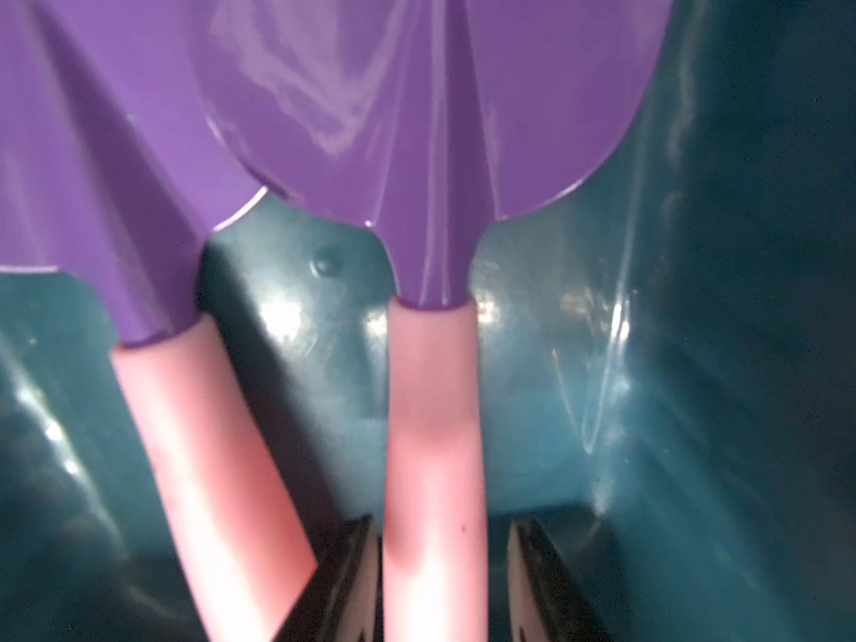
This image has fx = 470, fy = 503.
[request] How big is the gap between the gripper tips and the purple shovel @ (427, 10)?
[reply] 91 mm.
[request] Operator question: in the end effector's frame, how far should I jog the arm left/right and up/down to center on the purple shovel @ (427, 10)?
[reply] Left 5 mm; up 90 mm.
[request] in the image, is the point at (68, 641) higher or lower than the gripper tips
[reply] Lower.
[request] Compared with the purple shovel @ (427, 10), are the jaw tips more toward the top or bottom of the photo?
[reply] Bottom.
